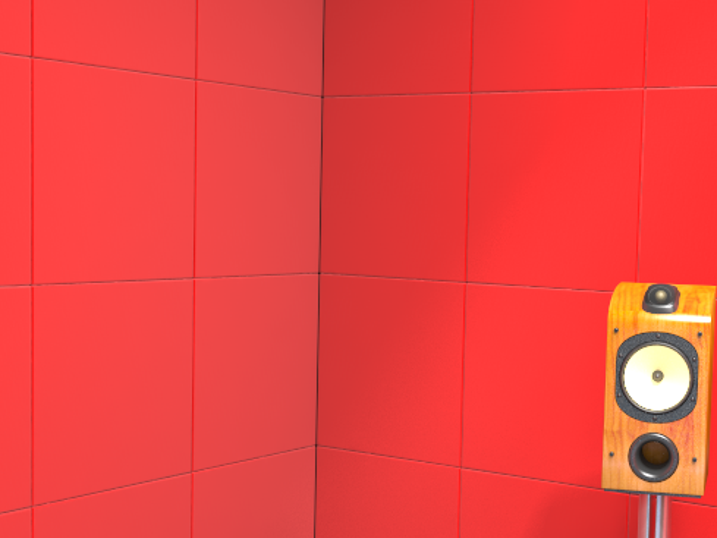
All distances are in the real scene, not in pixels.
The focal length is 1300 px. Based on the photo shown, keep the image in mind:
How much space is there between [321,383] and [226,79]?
0.91 m

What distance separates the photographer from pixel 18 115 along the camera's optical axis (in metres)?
2.92

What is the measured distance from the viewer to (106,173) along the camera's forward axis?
3.12m

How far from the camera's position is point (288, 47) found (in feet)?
11.8

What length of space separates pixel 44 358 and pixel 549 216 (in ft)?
4.16

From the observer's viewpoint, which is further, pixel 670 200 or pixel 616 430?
pixel 670 200

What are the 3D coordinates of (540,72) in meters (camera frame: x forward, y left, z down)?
(3.30, -0.46, -0.50)

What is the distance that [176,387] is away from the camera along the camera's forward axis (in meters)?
3.33

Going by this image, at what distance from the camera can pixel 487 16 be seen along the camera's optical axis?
11.1 feet

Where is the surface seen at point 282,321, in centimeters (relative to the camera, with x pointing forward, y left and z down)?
(364, 21, 15)

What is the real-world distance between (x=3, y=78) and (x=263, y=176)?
848 millimetres

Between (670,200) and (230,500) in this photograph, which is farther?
(230,500)

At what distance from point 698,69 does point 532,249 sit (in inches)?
24.5

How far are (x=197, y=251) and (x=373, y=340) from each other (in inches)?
22.9

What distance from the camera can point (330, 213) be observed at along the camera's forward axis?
3.72 metres

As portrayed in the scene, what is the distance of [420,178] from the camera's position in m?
3.53

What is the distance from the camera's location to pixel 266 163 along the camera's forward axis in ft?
11.7

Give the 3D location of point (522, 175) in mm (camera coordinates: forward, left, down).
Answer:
(3334, -423, -242)

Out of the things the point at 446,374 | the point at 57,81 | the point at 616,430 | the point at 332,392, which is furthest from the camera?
the point at 332,392

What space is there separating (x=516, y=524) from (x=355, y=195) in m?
1.01

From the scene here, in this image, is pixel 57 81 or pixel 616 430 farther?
pixel 57 81

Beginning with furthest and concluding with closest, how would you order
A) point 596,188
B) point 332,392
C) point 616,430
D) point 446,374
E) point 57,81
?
point 332,392
point 446,374
point 596,188
point 57,81
point 616,430

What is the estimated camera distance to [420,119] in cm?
353
